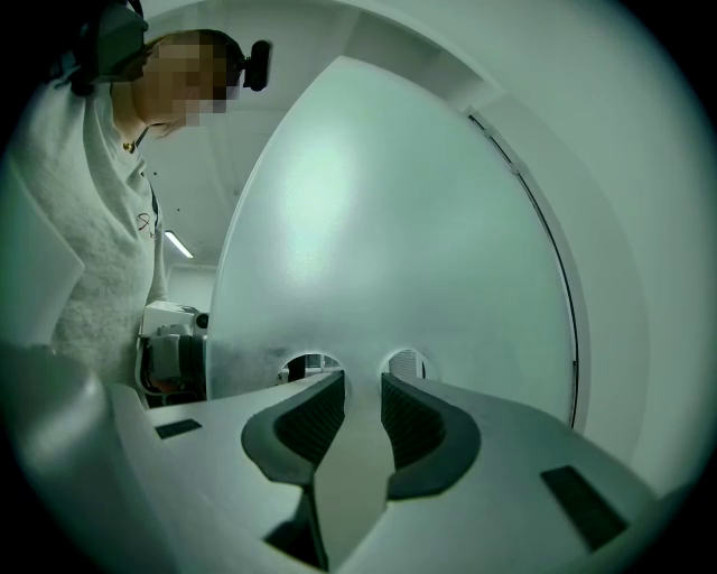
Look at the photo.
| farther one between pixel column 223, row 213 and pixel column 216, row 186 | pixel column 223, row 213 |
| pixel column 231, row 188 distance from lens | 214 centimetres |
| dist pixel column 216, row 186 to pixel column 231, row 188 | 24 centimetres |
